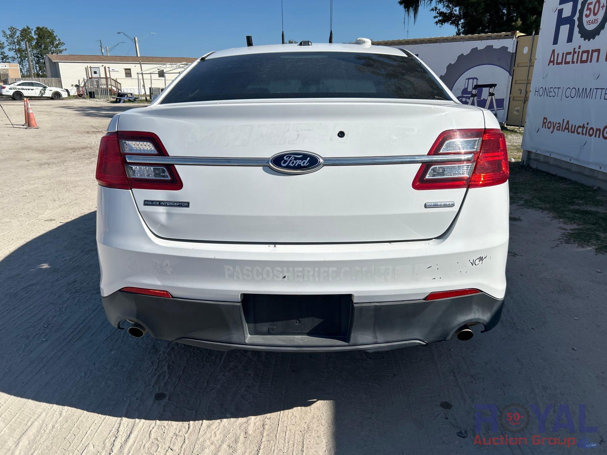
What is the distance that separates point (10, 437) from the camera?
206 centimetres

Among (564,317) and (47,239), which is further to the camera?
(47,239)

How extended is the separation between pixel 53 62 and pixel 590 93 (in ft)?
230

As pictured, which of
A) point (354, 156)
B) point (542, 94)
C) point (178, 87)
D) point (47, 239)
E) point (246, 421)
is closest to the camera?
point (354, 156)

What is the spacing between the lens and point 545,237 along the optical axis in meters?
4.59

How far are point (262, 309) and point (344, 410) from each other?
745mm

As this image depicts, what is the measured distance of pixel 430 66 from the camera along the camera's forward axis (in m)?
15.6

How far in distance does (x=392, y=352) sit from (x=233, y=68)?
2.01 m

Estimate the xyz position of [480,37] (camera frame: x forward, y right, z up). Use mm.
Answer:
(14575, 5797, 6219)

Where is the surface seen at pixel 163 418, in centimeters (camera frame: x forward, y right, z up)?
(218, -69, -94)

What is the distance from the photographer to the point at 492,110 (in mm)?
14314

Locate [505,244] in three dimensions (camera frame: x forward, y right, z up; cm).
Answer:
(195, 88, -8)

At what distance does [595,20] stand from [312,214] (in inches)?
254

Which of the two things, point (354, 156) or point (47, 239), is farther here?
point (47, 239)

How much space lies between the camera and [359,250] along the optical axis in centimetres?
181

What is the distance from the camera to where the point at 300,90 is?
2.36 meters

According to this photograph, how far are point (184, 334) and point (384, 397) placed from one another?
1085mm

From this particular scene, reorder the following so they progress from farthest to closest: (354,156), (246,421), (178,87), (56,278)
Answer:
(56,278)
(178,87)
(246,421)
(354,156)

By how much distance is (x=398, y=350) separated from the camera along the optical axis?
2718 millimetres

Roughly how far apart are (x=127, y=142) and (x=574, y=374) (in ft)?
8.51

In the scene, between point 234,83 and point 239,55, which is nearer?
point 234,83

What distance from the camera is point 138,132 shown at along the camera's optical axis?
6.16 feet

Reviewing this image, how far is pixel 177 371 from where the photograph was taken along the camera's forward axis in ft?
8.31
